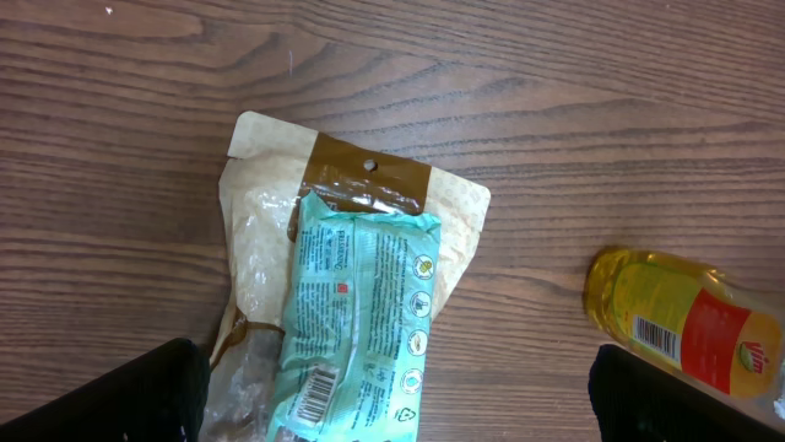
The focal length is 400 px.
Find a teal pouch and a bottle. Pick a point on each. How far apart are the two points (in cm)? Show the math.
Teal pouch: at (366, 253), depth ≈ 20.0 cm
Bottle: at (693, 323), depth ≈ 20.0 cm
Gap in the image plane ≈ 17.0 cm
Depth gap = 20.0 − 20.0 = 0.0 cm
Distance = √(gap in the image plane² + depth gap²) = √(17.0² + 0.0²) = 17.0 cm
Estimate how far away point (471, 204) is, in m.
0.248
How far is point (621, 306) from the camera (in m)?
0.240
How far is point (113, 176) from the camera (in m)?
0.214
